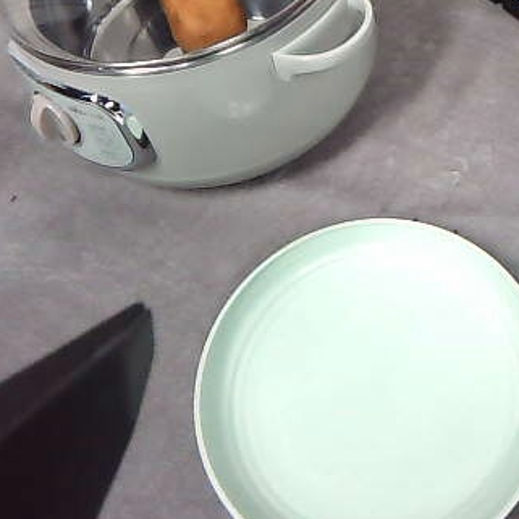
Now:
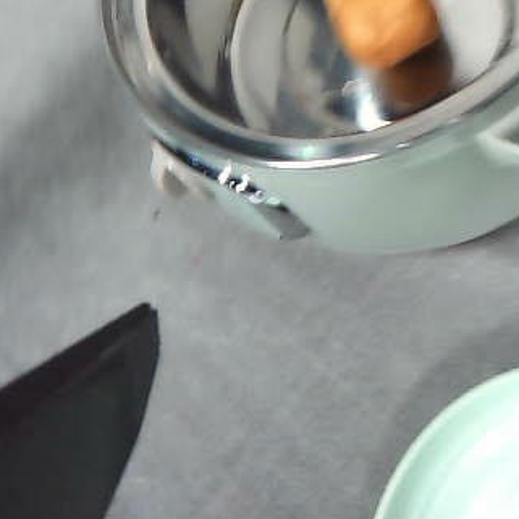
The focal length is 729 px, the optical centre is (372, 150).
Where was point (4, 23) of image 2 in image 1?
out of view
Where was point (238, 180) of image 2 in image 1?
[105, 99]
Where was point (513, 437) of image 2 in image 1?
[305, 287]
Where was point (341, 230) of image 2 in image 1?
[178, 145]
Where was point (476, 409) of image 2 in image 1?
[278, 269]
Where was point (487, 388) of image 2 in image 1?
[285, 252]
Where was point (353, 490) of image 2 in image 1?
[187, 355]
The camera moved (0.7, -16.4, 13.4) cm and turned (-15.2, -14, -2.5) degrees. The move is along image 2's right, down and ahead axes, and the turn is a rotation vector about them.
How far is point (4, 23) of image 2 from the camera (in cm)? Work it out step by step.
Match in image 1: out of view, so can't triangulate
Estimated depth: about 56.2 cm
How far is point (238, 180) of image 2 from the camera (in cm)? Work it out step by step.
Match in image 1: (105, 99)
Lens distortion: small
Without the rotation = (105, 99) rotated by (15.2, 14, 2.5) degrees = (292, -104)
Parallax in y = -104 - 180 = -284 px
Pixels from centre = -104 - 150 = -254 px
Depth = (focal length * move down - pixels from centre * move ahead) / parallax = (729 * (-16.4) - (-254) * 13.4) / (-284) = (-11955.6 - (-3403.6)) / (-284) = -8552 / (-284) = 30.1 cm
